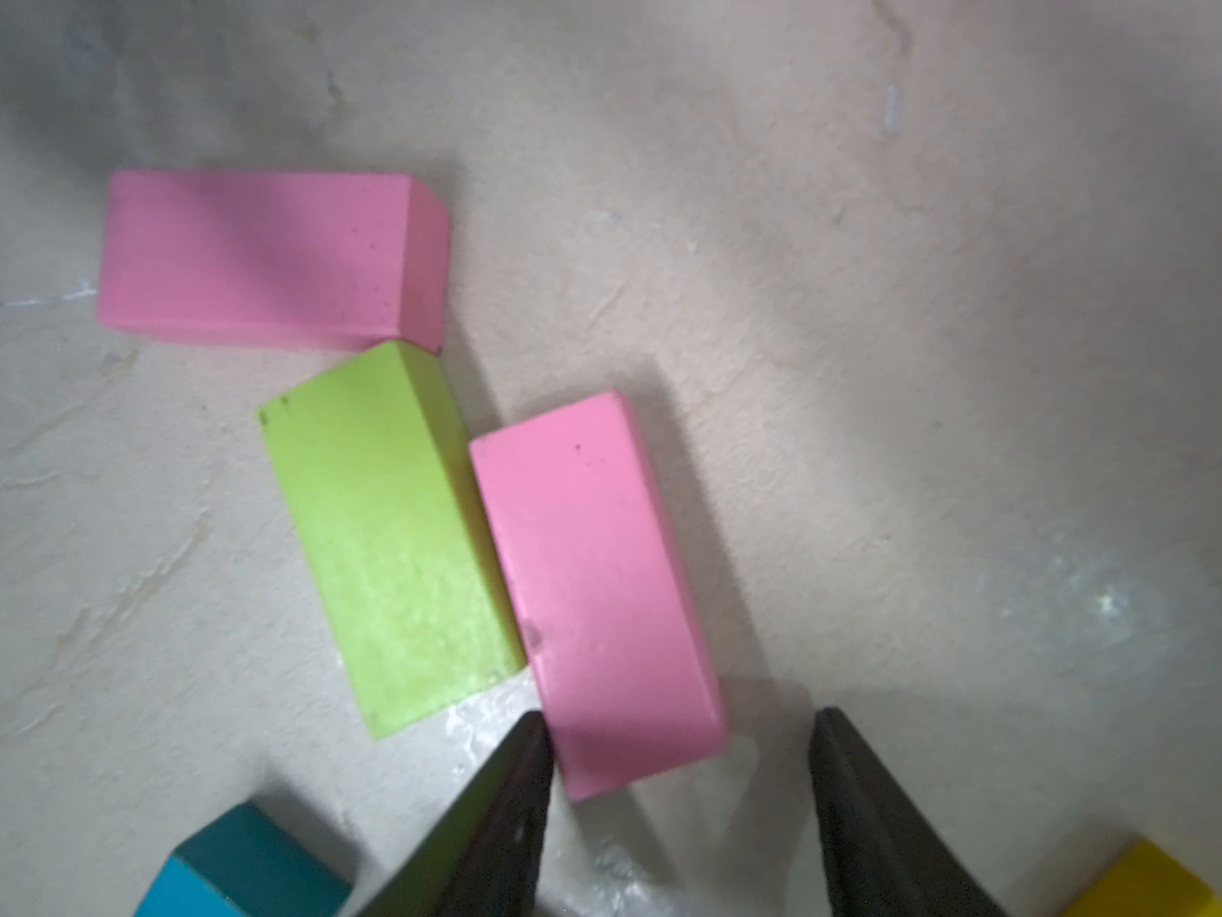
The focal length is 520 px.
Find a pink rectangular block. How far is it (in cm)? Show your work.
Pixel: (570, 491)
Edge pixels: (517, 618), (682, 569)
Span in the image = √((682 - 517)² + (618 - 569)²) = 172 px
Actual span ≈ 3.0 cm
Depth = focal length · actual span / span in the image = 520 · 3.0 / 172 = 9.1 cm
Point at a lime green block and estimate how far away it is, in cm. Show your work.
Pixel: (366, 434)
Edge pixels: (340, 367), (459, 699)
Span in the image = √((459 - 340)² + (699 - 367)²) = 353 px
Actual span ≈ 6.0 cm
Depth = focal length · actual span / span in the image = 520 · 6.0 / 353 = 8.8 cm
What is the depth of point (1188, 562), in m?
0.10
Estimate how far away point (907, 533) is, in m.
0.10
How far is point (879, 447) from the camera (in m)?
0.10
